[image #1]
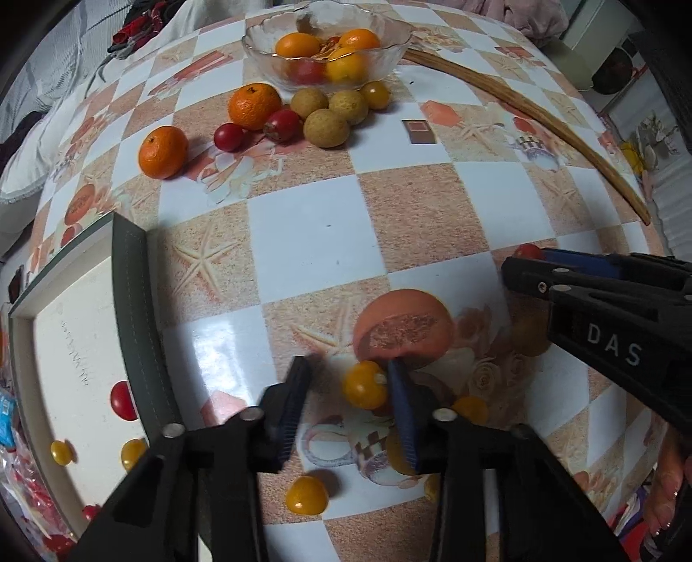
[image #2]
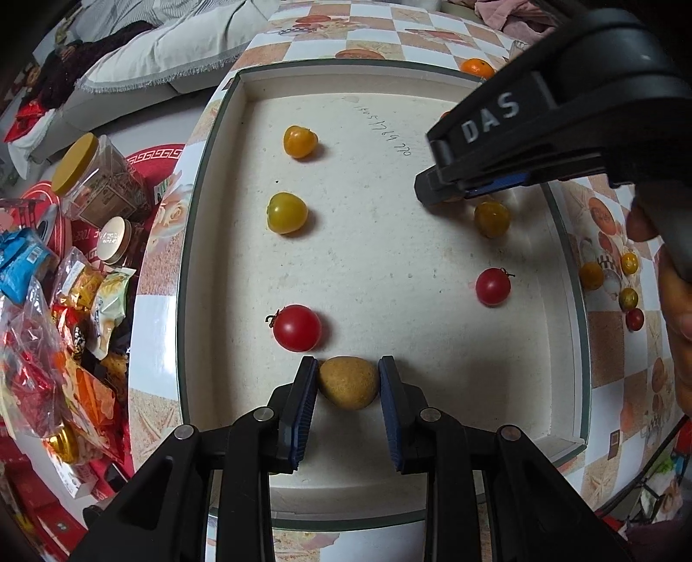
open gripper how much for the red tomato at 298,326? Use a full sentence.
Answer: From the image, the width of the red tomato at 298,326 is estimated at 2.2 cm.
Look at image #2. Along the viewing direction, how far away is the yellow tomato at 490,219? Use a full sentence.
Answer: The distance from the camera to the yellow tomato at 490,219 is 13.3 cm.
